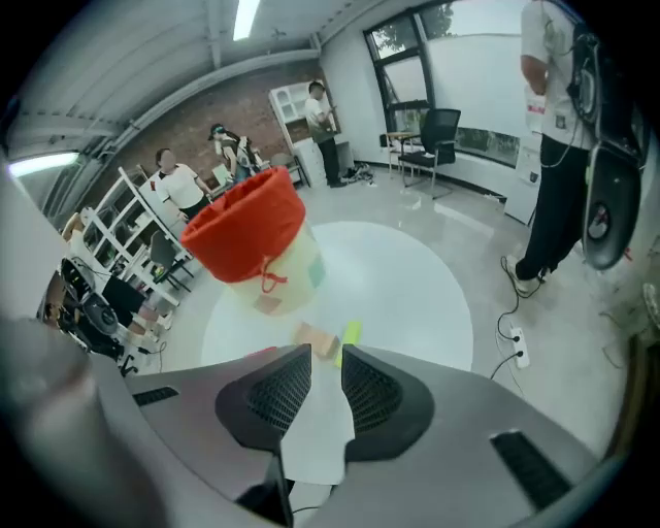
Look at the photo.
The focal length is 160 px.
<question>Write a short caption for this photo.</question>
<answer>A robot gripper reaches over a round white table holding a fabric basket and a few small blocks.</answer>
<question>how far is the container at pixel <250, 240> from the spot at <464, 197> in real life
Report lengths in meters. Roughly is fine.</question>
<answer>2.2 m</answer>
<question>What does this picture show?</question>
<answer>It is a fisheye view from a gripper over a round white table in a bright room, with several people standing around, shelves, chairs and a brick wall in the background.</answer>
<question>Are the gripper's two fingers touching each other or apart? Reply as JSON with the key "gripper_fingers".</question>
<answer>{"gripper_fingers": "apart"}</answer>
<question>How far would I have to move to get from the spot at <390, 162> to the spot at <439, 223> in a straight line in meters? Roughly is fine.</question>
<answer>1.3 m</answer>
